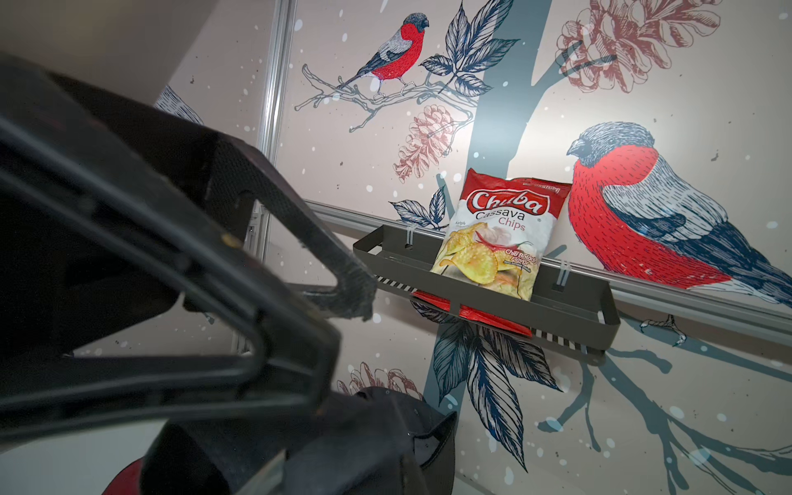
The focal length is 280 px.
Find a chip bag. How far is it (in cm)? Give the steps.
Pixel: (504, 219)
Opposite edges: (456, 211), (547, 245)
Span in the image = sqrt((547 - 456)^2 + (245 - 211)^2) = 97 px
Physical span ≈ 16.1 cm
Distance = focal length * physical span / span in the image = 280 * 16.1 / 97 = 46.5 cm
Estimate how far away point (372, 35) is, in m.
0.646
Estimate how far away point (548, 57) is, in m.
0.508
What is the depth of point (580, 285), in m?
0.447
